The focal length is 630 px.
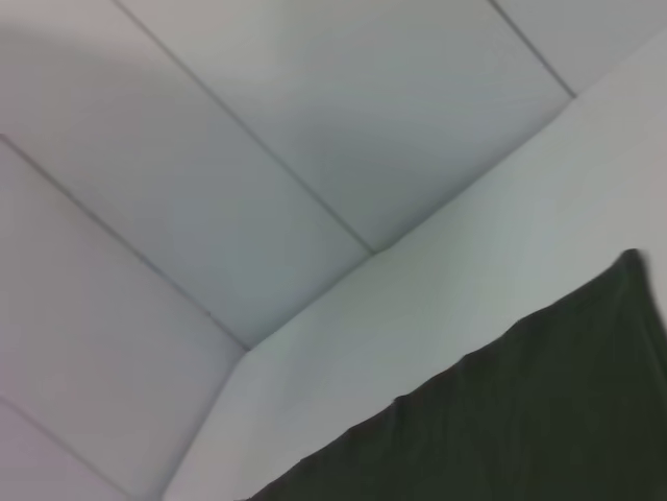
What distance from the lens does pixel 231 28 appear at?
0.93 m

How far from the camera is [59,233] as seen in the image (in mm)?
1158

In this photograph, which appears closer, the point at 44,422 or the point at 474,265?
the point at 474,265

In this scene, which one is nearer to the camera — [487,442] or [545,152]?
[487,442]

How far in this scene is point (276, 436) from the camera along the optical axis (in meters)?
0.80

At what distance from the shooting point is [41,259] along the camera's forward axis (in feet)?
3.63

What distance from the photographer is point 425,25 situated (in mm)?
849

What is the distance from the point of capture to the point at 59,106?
1.11 metres

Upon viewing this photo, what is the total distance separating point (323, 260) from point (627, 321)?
72.0 cm

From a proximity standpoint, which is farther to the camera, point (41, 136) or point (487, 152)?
point (41, 136)

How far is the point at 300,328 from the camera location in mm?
1097

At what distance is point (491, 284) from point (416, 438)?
19.0cm

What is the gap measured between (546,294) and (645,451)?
215 mm

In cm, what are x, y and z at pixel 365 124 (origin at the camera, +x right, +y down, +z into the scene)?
(3.8, -19.3, 95.1)

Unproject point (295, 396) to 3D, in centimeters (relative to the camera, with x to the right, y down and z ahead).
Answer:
(-6.0, 19.4, 86.0)

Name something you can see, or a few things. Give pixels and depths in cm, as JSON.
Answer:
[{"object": "shirt", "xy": [521, 419], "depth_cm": 44.5}]

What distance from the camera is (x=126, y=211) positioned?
1.19 metres

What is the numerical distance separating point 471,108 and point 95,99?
0.63 meters
